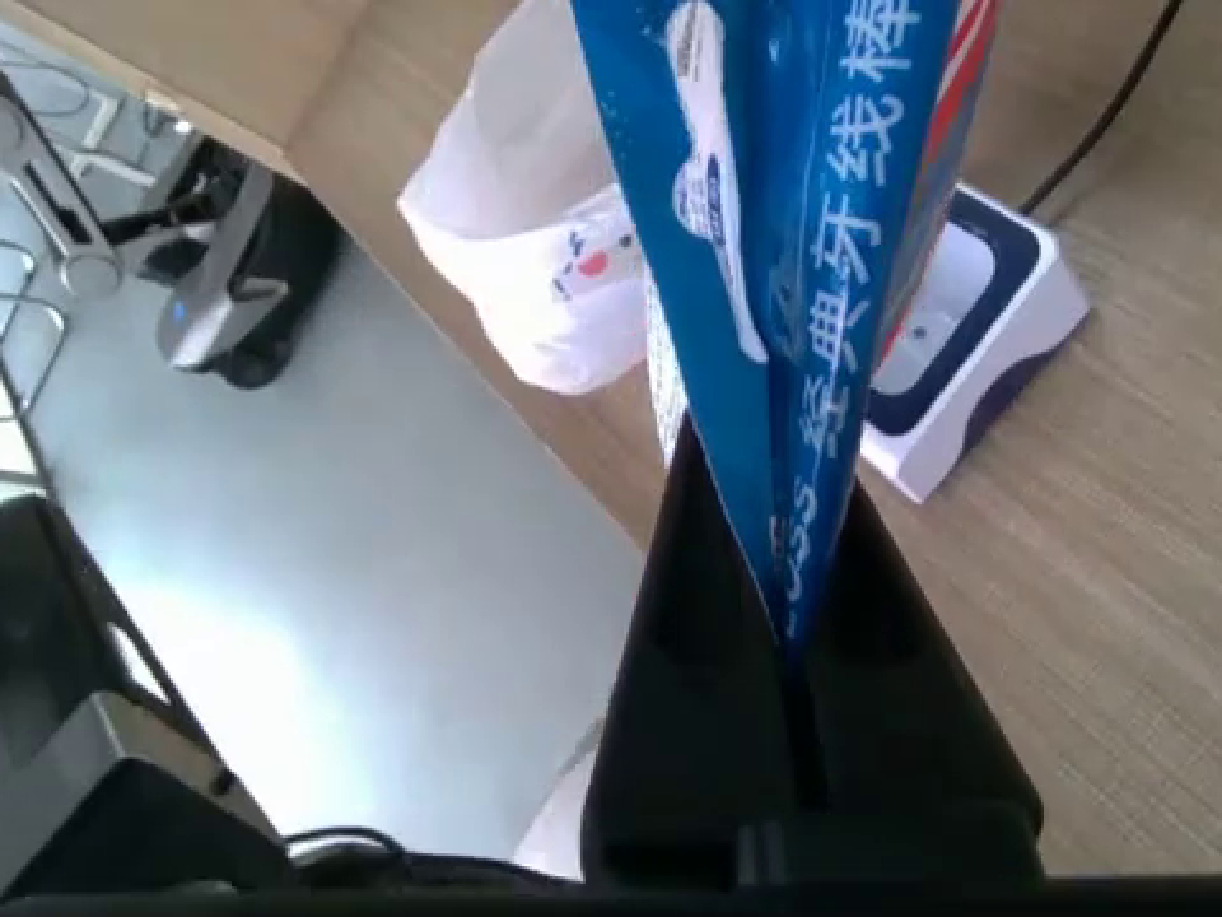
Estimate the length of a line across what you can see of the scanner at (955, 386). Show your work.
True size ~ 10.8 cm
Edges: (903, 491), (1036, 225)
Size in pixels = sqrt((1036 - 903)**2 + (491 - 225)**2) = 297 px
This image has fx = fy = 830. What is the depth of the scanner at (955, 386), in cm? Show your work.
Distance from the camera = focal length * true size / size in pixels = 830 * 10.8 / 297 = 30.2 cm
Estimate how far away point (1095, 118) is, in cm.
34.3
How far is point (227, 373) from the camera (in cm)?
188.4
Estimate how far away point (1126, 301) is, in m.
0.321
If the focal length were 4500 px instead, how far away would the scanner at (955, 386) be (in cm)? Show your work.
Distance from the camera = focal length * true size / size in pixels = 4500 * 10.8 / 297 = 163.6 cm
